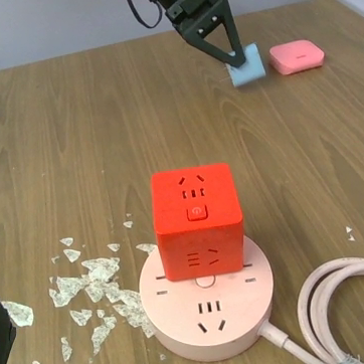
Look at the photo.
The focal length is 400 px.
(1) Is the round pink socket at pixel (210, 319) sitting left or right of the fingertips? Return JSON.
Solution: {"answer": "right"}
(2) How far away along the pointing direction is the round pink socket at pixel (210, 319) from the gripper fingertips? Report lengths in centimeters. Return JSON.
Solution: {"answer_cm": 12.8}
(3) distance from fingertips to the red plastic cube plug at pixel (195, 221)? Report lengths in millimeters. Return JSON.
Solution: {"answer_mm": 162}
